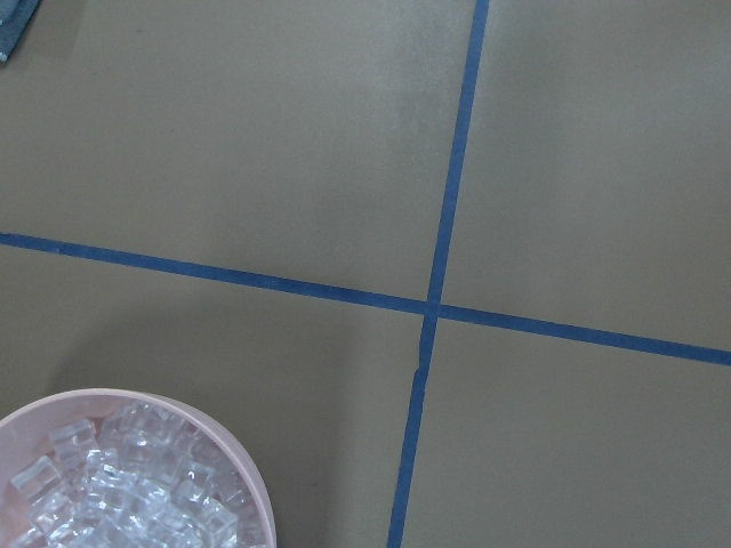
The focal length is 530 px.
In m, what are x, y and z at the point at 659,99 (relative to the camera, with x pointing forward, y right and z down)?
(0.393, 0.219, -0.129)

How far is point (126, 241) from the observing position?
40.5 cm

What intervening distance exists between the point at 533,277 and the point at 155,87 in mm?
325

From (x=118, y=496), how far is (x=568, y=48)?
44.3 cm

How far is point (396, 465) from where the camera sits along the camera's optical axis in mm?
382

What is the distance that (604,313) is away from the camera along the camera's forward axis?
38.3 cm

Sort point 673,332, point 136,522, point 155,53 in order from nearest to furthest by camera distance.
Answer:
point 136,522 → point 673,332 → point 155,53

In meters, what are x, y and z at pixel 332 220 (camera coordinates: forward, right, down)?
(0.398, -0.026, -0.039)

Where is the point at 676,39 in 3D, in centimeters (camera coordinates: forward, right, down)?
(39.6, 23.4, -17.6)

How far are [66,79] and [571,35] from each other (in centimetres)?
39.5

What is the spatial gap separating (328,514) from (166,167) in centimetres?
28.7

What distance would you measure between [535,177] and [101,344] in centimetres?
34.9

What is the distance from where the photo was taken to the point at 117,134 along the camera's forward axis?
0.41m

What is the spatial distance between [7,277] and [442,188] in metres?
0.34

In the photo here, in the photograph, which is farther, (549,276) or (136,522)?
(549,276)

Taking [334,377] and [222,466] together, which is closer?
[222,466]

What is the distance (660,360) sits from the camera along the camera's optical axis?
379 mm

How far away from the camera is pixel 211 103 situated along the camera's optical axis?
41.0 cm

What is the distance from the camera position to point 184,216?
40.4cm

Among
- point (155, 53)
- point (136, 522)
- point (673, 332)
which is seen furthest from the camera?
point (155, 53)

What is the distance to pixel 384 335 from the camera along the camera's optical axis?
15.33 inches

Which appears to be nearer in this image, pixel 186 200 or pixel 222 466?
pixel 222 466

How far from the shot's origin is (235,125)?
1.337 feet
